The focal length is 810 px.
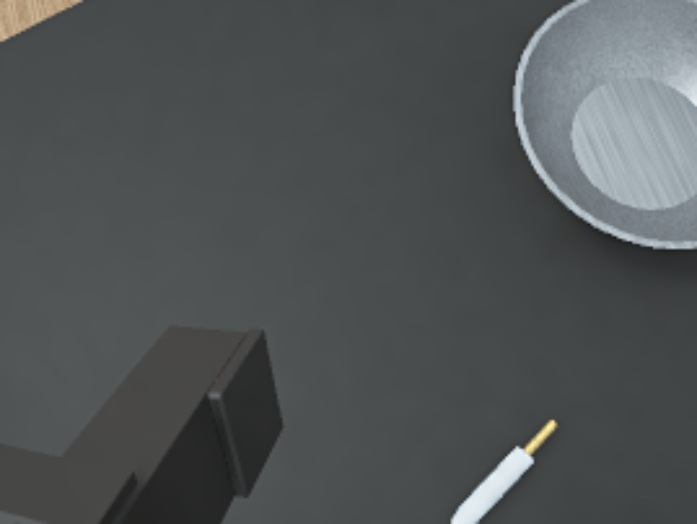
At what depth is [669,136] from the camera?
1.145 ft

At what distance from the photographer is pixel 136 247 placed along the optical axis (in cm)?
35.5

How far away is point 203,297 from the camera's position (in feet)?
1.136

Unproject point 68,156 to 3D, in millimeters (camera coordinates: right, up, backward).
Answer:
(-135, 44, -372)

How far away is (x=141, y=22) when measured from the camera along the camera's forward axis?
394mm

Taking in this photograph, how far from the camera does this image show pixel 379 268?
344 mm

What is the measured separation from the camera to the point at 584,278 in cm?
33.5

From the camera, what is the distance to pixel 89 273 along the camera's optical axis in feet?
1.158

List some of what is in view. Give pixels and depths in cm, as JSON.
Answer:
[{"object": "bowl", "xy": [656, 118], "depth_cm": 35.2}, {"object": "plug", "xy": [498, 481], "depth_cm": 30.4}]

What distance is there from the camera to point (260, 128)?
37.0cm

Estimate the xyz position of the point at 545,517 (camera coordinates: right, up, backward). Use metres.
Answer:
(0.073, -0.103, -0.306)
